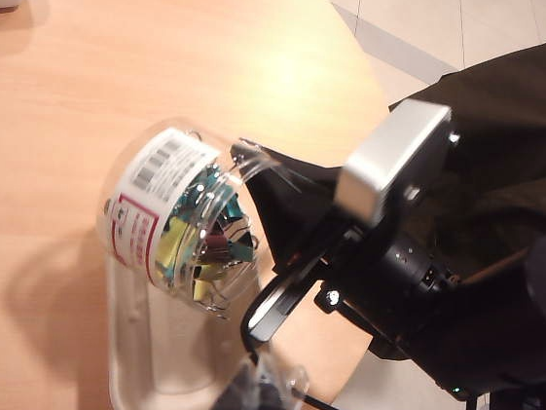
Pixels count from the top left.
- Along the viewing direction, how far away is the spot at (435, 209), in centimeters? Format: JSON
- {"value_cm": 80.0}
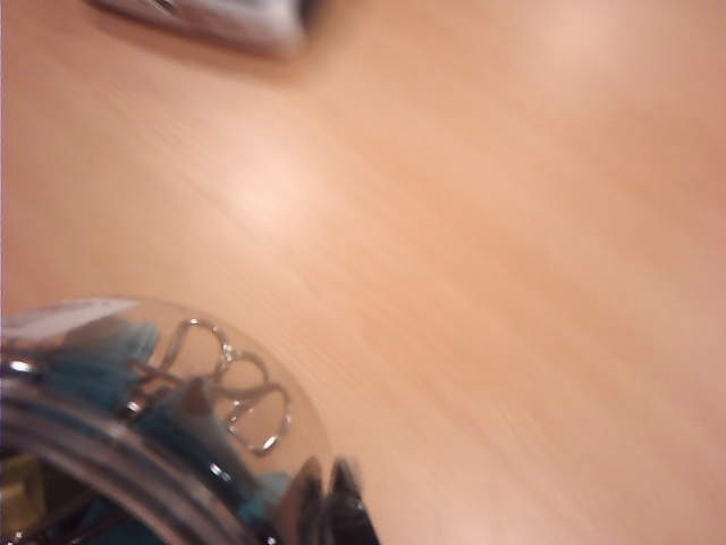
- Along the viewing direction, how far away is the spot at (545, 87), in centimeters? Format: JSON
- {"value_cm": 33.2}
